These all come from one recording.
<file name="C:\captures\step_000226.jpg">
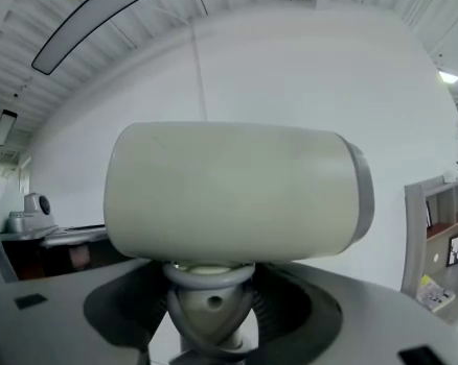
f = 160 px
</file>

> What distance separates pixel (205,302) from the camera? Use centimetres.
The picture puts pixel (205,302) at a depth of 6.7cm.
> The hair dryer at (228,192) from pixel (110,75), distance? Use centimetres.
From the hair dryer at (228,192) to pixel (110,75) it is 187.6cm.
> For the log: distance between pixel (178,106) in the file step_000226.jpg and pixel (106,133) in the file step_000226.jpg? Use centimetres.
Taking depth into account, pixel (178,106) in the file step_000226.jpg and pixel (106,133) in the file step_000226.jpg are 67.6cm apart.
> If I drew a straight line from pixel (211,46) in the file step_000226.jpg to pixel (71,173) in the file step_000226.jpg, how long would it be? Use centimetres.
The estimated distance from pixel (71,173) in the file step_000226.jpg to pixel (211,46) in the file step_000226.jpg is 163.9cm.
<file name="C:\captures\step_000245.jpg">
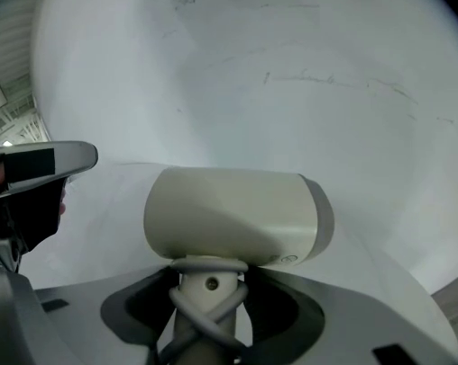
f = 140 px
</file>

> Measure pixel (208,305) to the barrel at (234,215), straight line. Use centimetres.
The real-world distance between pixel (208,305) and the barrel at (234,215) is approximately 5.1cm.
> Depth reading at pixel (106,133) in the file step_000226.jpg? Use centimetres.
In camera coordinates, pixel (106,133) in the file step_000226.jpg has a depth of 101.2cm.
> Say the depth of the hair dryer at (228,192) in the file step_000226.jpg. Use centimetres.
The camera is separated from the hair dryer at (228,192) in the file step_000226.jpg by 5.2cm.
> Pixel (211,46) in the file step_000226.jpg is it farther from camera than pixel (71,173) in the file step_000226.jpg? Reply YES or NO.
NO
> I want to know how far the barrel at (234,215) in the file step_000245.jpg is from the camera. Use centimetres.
Along the camera's viewing axis, the barrel at (234,215) in the file step_000245.jpg is 6.2cm out.
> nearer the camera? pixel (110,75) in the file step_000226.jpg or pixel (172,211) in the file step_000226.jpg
Of pixel (110,75) in the file step_000226.jpg and pixel (172,211) in the file step_000226.jpg, the lower depth value goes to pixel (172,211) in the file step_000226.jpg.
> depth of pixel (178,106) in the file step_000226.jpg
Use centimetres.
Seen from the camera, pixel (178,106) in the file step_000226.jpg lies at a depth of 89.3cm.
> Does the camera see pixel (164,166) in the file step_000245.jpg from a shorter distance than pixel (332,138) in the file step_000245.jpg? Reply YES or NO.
NO
